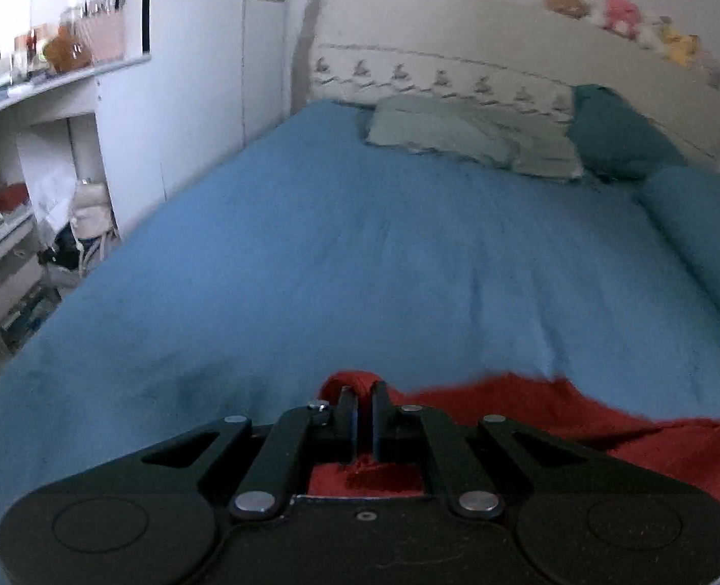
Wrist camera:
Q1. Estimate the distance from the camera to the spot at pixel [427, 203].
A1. ~75.4 centimetres

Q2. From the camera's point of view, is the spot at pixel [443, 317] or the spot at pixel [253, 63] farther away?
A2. the spot at pixel [253, 63]

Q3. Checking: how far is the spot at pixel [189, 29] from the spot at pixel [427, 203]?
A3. ~78.1 centimetres

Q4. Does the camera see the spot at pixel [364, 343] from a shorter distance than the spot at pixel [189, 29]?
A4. yep

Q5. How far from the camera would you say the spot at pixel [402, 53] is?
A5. ~114.7 centimetres

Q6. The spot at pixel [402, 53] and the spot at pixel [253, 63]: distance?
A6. ~52.2 centimetres

